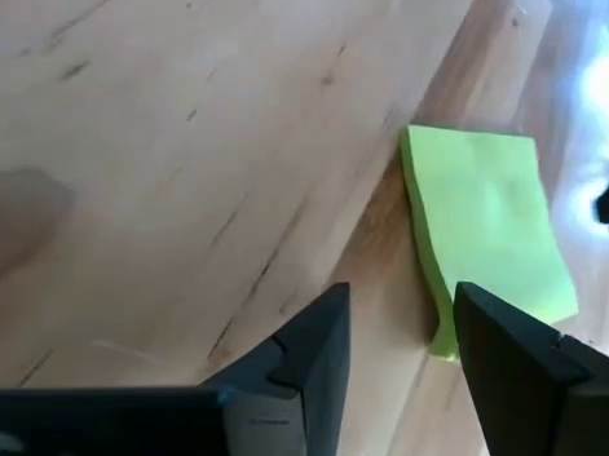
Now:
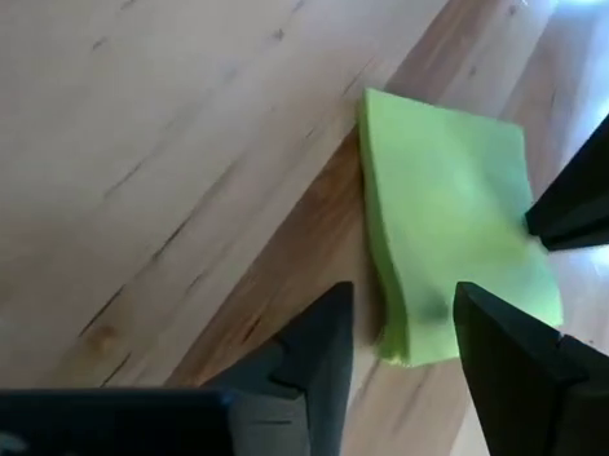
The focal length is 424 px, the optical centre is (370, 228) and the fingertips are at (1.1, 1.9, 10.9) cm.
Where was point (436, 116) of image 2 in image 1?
[461, 139]
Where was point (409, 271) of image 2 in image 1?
[452, 276]
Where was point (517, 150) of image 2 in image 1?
[530, 158]
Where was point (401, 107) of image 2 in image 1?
[434, 136]
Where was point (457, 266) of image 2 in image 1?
[488, 268]
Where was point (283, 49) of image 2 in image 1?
[332, 93]
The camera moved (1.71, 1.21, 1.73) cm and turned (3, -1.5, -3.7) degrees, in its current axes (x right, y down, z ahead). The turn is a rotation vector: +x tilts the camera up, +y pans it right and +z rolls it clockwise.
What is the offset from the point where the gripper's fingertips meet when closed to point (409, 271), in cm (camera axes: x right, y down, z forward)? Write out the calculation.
In image 1: (452, 276)
Lens distortion: small
With the camera's turn undone = (452, 276) rotated by (-3, 1.5, 3.7) degrees = (460, 305)
Parallax in x = 460 - 409 = 51 px
Pixels from centre = 460 - 370 = 90 px
Depth = (focal length * move right - pixels from centre * move ahead) / parallax = (424 * 1.71 - 90 * 1.73) / 51 = (725.04 - 155.7) / 51 = 569.34 / 51 = 11.2 cm
Right of the camera = (x - centre x) * depth / focal length = (409 - 370) * 11.2 / 424 = 1.0 cm
Down from the camera = (y - centre y) * depth / focal length = (271 - 228) * 11.2 / 424 = 1.1 cm
From the fingertips = (right, down, depth) - fingertips = (1.0, 1.1, 11.2) - (1.1, 1.9, 10.9) = (-0.1, -0.8, 0.3) cm
Is that point where the fingertips would close? maybe
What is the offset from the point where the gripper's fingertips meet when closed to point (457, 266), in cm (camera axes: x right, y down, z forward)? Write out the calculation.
In image 1: (488, 268)
Lens distortion: small
With the camera's turn undone = (488, 268) rotated by (-3, 1.5, 3.7) degrees = (497, 299)
Parallax in x = 497 - 457 = 40 px
Pixels from centre = 497 - 370 = 127 px
Depth = (focal length * move right - pixels from centre * move ahead) / parallax = (424 * 1.71 - 127 * 1.73) / 40 = (725.04 - 219.71) / 40 = 505.33 / 40 = 12.6 cm
Right of the camera = (x - centre x) * depth / focal length = (457 - 370) * 12.6 / 424 = 2.6 cm
Down from the camera = (y - centre y) * depth / focal length = (266 - 228) * 12.6 / 424 = 1.1 cm
From the fingertips = (right, down, depth) - fingertips = (2.6, 1.1, 12.6) - (1.1, 1.9, 10.9) = (1.5, -0.8, 1.7) cm
Is that point where the fingertips would close? no
